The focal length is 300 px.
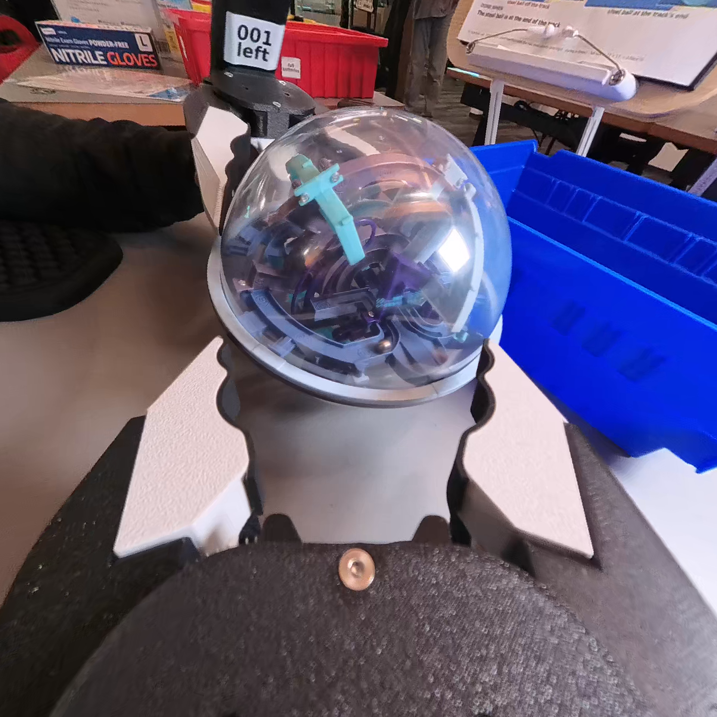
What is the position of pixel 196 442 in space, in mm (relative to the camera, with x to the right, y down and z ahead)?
(-41, 21, 76)

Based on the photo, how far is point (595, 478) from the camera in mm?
69

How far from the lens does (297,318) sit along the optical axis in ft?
0.407

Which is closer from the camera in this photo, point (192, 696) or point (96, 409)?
point (192, 696)

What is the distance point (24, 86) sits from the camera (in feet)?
1.694

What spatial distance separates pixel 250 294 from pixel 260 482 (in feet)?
0.348

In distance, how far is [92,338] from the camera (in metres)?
0.232

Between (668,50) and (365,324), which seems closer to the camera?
(365,324)

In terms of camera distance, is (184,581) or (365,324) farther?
(365,324)

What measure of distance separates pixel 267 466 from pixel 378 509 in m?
0.070

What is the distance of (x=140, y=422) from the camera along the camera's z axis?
82mm

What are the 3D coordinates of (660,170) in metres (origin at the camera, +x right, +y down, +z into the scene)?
(2.942, -1.835, 2.935)

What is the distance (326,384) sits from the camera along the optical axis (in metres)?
0.125

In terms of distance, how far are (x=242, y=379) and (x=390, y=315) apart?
14.2cm

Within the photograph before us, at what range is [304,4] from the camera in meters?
4.258

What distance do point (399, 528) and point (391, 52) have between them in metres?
3.790

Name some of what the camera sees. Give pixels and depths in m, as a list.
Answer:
- tabletop (97, 368): 0.214 m

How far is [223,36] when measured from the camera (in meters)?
0.200
